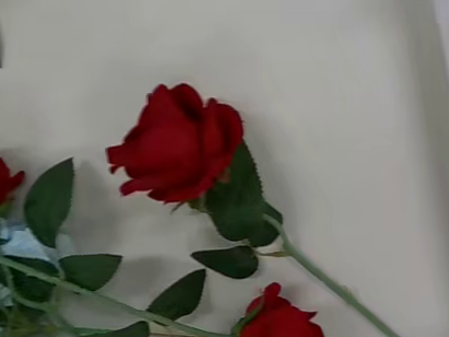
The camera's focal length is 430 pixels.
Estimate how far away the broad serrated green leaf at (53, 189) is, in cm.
32.4
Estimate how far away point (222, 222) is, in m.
0.312
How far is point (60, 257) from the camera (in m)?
0.324
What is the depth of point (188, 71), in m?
0.314
